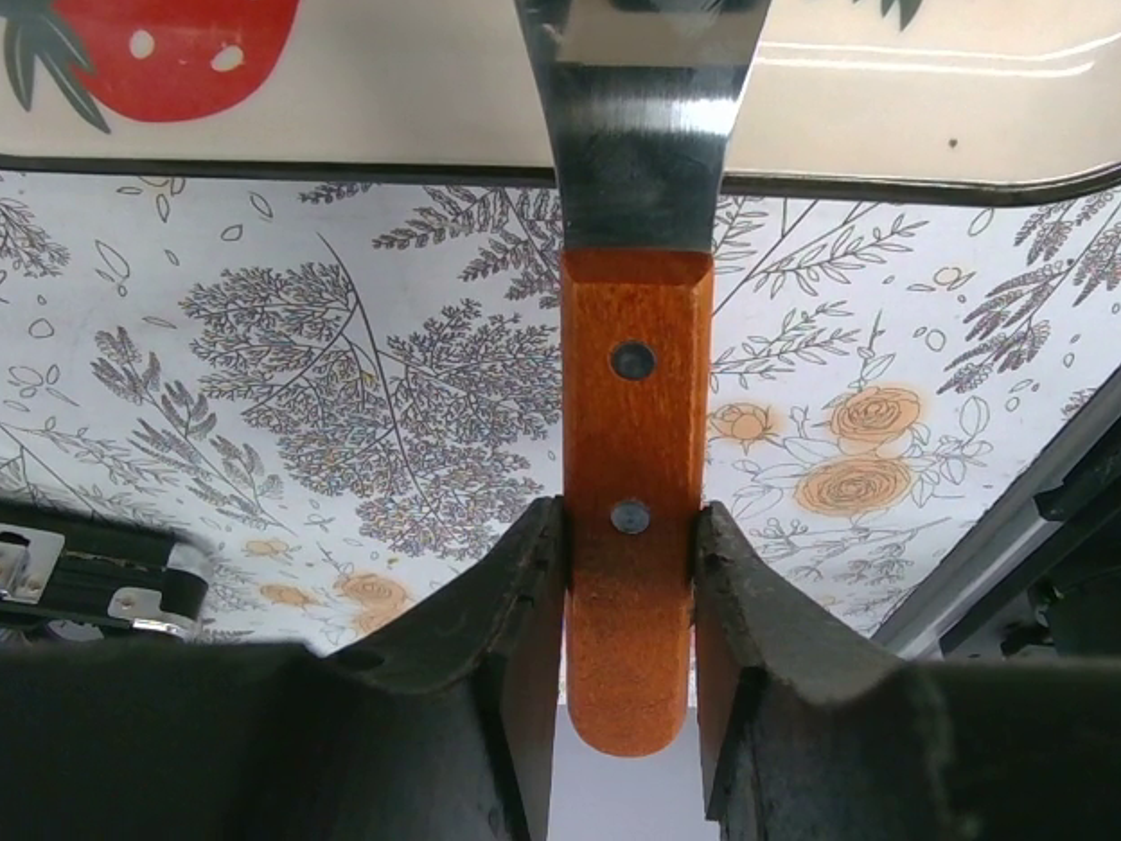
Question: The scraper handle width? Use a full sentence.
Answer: The real-world width of the scraper handle is close to 2.2 cm.

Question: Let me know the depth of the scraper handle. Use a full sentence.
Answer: The range from the camera to the scraper handle is 11.2 cm.

